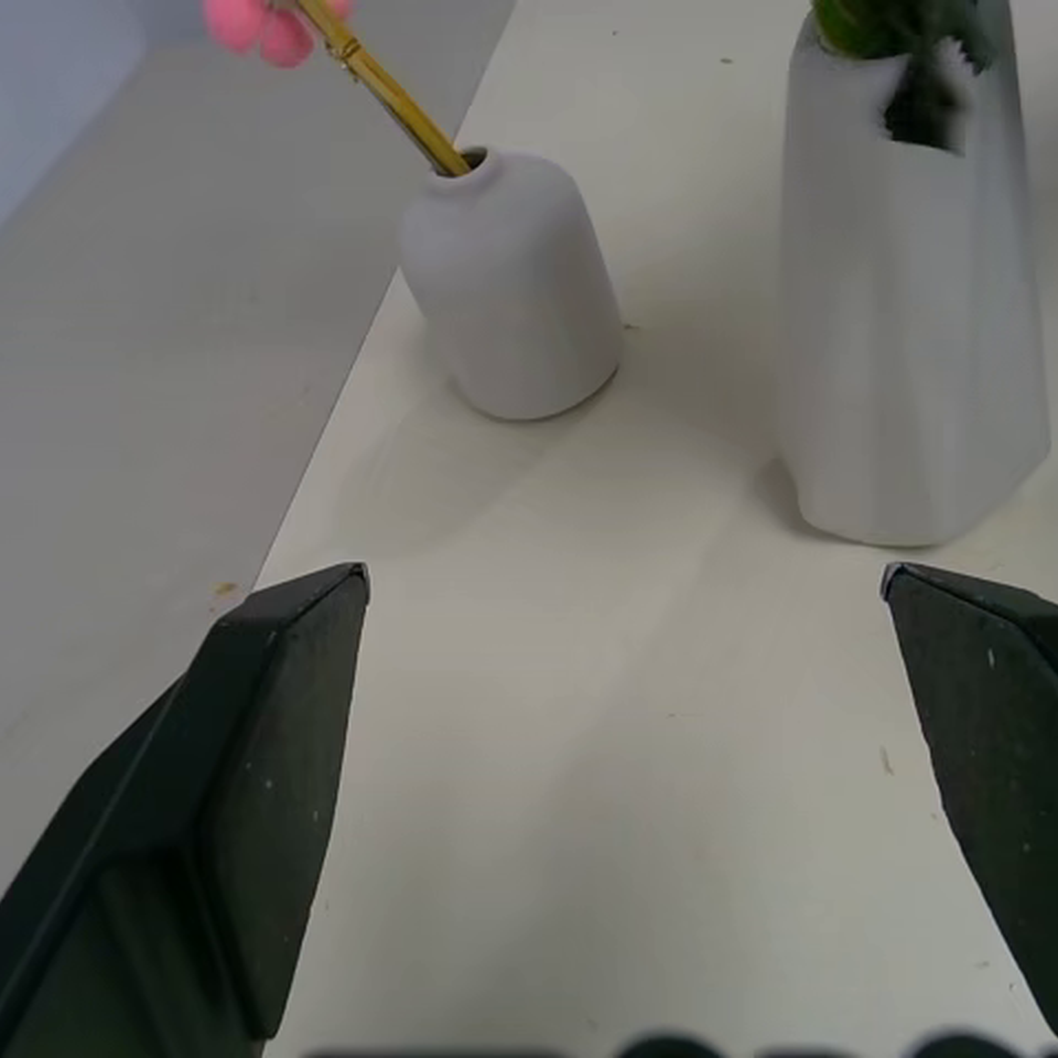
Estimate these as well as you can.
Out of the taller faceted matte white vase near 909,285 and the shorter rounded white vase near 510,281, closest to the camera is the taller faceted matte white vase.
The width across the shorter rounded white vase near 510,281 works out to 7.3 cm.
